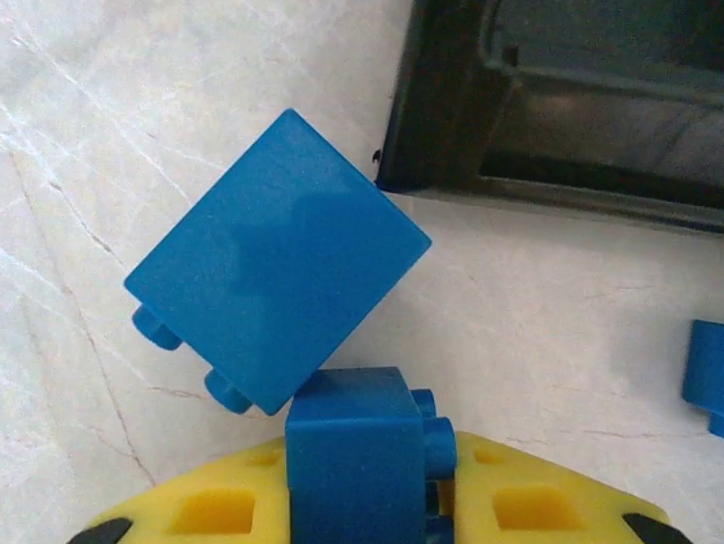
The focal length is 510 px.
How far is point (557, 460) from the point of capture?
0.116 meters

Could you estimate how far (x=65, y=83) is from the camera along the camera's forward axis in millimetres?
108

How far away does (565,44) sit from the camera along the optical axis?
4.40 inches

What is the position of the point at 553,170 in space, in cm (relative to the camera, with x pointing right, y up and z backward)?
(3.1, 1.6, -8.1)

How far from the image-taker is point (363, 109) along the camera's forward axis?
0.112m

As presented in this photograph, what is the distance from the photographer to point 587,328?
116 mm

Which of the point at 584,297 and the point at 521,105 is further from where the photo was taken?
the point at 584,297

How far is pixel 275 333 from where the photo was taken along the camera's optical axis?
8.0cm

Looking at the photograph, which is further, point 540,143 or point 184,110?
point 184,110

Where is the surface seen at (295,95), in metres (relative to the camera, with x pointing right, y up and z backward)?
(-0.014, 0.039, -0.111)

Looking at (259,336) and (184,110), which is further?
(184,110)

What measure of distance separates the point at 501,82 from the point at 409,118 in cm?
1.4

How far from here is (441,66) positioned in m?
0.069

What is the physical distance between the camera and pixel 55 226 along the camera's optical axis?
108 mm

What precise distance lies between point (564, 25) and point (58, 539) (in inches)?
6.19

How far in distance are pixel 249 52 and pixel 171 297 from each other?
0.061 metres

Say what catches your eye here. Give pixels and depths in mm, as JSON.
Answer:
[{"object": "black bin", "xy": [455, 113], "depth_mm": 73}, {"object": "table", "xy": [92, 87], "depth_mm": 108}]

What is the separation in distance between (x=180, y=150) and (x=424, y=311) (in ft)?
0.208
